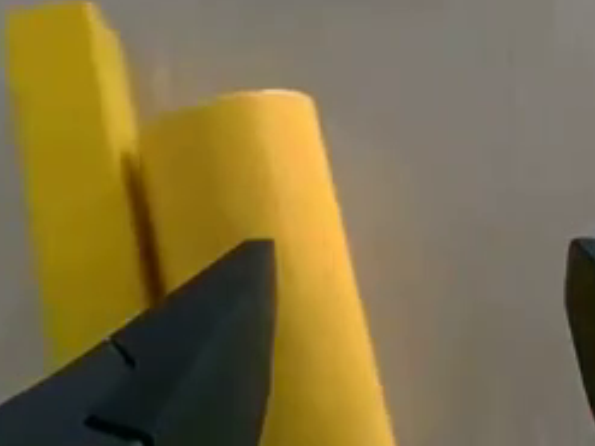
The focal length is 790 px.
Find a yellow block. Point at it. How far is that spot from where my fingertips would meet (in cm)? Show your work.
Where the fingertips would meet: at (442, 280), depth: about 10.9 cm
Yellow block: at (68, 85), depth: about 12.0 cm
Ahead = object depth - fingertip depth = 12.0 - 10.9 = 1.1 cm
Right of the fingertips: about -5.6 cm
Down from the fingertips: about -2.8 cm
Distance = sqrt(ahead^2 + right^2 + down^2) = sqrt(1.1^2 + (-5.6)^2 + (-2.8)^2) = 6.4 cm
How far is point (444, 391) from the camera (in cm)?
13.6
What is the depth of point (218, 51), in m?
0.15
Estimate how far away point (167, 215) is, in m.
0.12
